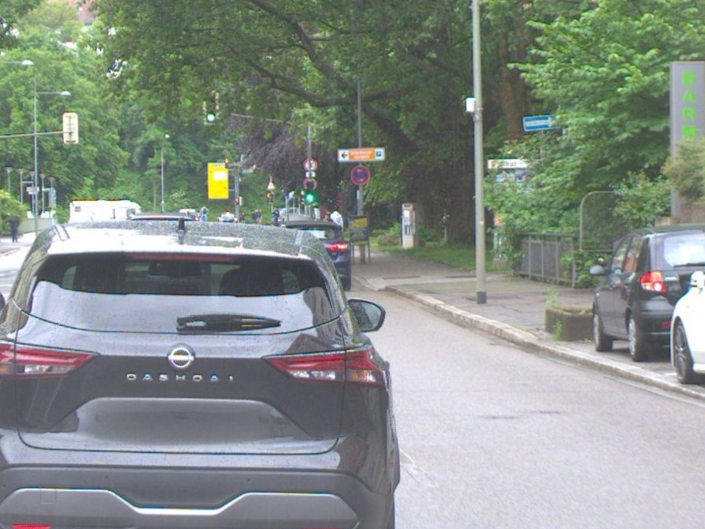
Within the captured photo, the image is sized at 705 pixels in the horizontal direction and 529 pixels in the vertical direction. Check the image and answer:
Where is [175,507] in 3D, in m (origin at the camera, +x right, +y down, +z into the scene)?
(-0.66, 0.90, 10.10)

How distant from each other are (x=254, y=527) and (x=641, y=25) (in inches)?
1589

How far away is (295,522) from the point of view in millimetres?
10133

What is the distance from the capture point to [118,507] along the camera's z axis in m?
10.1

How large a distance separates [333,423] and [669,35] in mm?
40346

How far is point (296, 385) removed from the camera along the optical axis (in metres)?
10.2

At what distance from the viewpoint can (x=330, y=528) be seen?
10121 mm

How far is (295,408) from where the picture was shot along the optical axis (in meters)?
10.1

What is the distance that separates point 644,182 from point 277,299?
3524 centimetres

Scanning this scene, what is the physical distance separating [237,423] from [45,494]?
764 millimetres

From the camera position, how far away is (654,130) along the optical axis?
4999 cm

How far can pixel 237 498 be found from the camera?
1011cm

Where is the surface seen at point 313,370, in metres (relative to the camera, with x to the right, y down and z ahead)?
(-0.15, 0.40, 10.34)

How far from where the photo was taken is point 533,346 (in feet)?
109

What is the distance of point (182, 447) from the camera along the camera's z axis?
10.1 meters

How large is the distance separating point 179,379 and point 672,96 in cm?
4048

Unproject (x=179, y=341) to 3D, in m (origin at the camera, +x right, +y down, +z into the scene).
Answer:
(-0.65, 0.29, 10.14)
